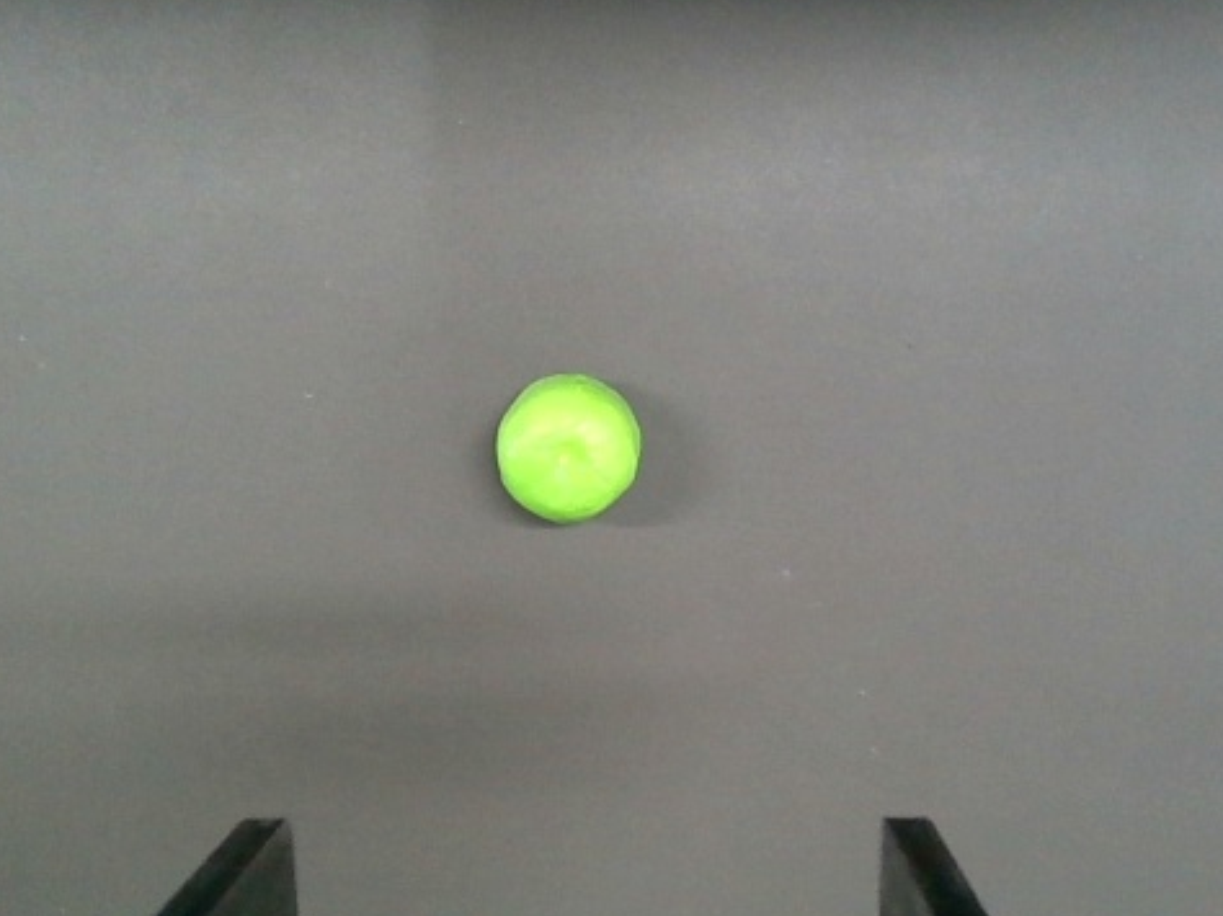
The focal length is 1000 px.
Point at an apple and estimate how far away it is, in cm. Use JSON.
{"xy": [568, 450], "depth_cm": 50.2}
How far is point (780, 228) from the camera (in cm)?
55.1
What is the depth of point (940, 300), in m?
0.558
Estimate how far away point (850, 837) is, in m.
0.618
